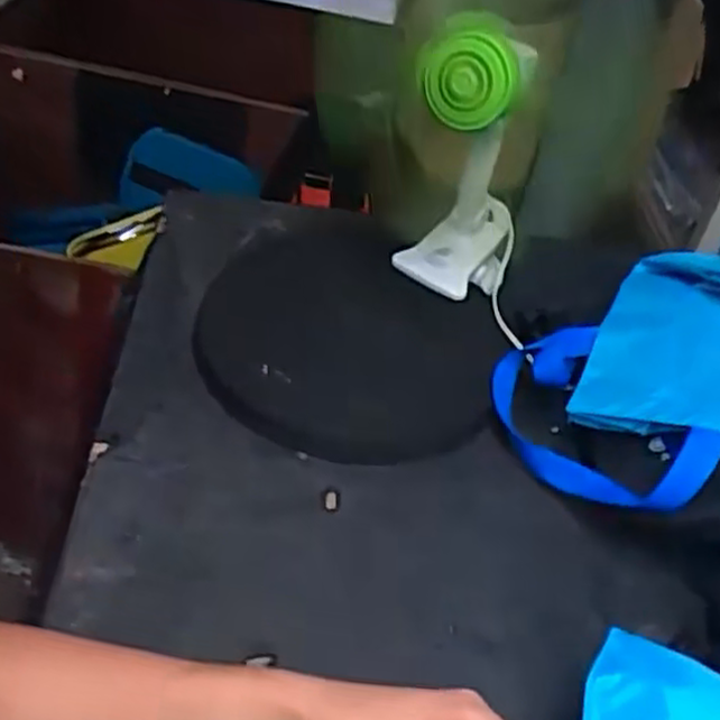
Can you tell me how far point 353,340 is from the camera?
0.743 metres

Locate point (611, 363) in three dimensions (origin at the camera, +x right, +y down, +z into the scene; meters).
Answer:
(0.210, 0.003, 0.697)

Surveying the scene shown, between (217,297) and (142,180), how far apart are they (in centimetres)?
84.3

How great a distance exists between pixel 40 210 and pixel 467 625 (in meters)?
1.321

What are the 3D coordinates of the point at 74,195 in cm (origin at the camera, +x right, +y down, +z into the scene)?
(-54.1, -31.2, 157.2)

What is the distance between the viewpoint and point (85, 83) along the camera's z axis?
1488 millimetres

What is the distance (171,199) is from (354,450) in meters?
0.393

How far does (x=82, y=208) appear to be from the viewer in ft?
5.086

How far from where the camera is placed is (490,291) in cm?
84.0

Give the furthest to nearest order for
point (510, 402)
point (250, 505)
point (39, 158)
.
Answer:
point (39, 158) > point (510, 402) > point (250, 505)

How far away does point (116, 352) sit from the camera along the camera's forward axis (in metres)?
1.080

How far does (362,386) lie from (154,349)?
0.604 ft

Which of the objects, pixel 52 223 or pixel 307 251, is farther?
pixel 52 223

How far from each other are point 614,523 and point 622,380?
121mm

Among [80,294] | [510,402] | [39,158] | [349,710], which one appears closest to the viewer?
[349,710]

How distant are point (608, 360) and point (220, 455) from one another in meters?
0.329

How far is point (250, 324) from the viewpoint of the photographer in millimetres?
753

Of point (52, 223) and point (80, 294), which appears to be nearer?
point (80, 294)

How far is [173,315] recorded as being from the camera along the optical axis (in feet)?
2.516

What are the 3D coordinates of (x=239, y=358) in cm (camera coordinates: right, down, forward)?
(-10.4, -0.2, 71.7)

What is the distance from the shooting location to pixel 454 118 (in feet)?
2.270

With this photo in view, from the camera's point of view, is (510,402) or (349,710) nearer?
(349,710)

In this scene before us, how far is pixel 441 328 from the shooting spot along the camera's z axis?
0.775 m
